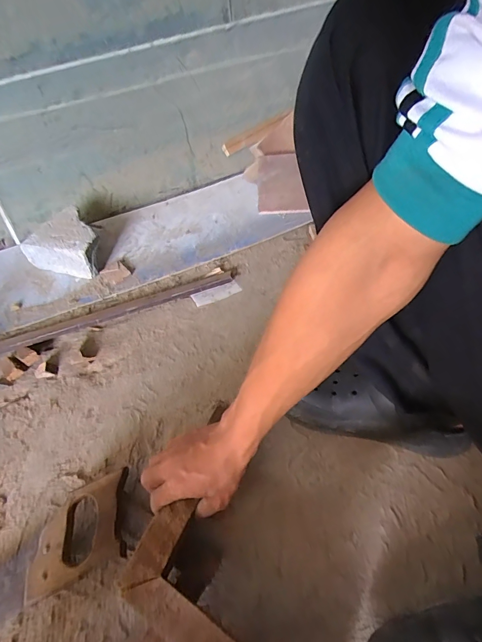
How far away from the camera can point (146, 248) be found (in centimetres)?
76.7

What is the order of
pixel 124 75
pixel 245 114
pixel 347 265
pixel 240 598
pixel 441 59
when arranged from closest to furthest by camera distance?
pixel 441 59
pixel 347 265
pixel 240 598
pixel 124 75
pixel 245 114

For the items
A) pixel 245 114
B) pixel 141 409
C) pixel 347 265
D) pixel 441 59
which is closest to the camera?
pixel 441 59

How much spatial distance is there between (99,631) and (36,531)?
147 millimetres

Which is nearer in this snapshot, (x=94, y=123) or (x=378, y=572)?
(x=378, y=572)

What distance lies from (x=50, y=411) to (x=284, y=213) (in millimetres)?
576

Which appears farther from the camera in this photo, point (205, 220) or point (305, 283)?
point (205, 220)

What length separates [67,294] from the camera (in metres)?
0.698

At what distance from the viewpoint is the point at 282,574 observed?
442 millimetres

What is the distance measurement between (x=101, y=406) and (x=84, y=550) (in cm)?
19.1

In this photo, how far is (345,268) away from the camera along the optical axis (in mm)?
251

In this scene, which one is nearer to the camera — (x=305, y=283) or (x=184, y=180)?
(x=305, y=283)

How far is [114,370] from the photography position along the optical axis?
616 mm

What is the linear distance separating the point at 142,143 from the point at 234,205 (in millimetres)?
258

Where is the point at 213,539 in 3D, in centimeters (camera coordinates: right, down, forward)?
(-3.3, 27.0, 45.8)

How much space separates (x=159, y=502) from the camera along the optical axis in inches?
16.37

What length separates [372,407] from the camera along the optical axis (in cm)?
47.8

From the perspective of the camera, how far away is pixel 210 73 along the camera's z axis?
0.840m

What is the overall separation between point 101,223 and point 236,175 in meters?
0.332

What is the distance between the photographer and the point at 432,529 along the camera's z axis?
18.30 inches

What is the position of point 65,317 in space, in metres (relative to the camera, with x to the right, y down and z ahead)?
(-0.318, -0.007, 0.672)

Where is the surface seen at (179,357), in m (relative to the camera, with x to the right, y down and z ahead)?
(-0.102, 0.061, 0.618)

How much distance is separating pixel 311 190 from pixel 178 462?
12.31 inches
